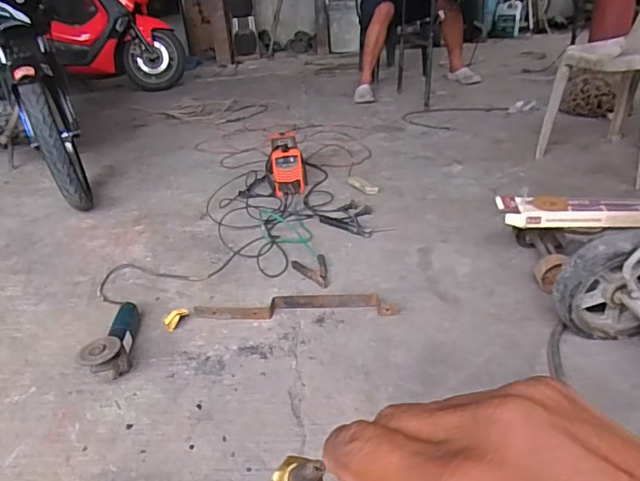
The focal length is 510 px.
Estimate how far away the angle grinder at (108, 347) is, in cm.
121.8
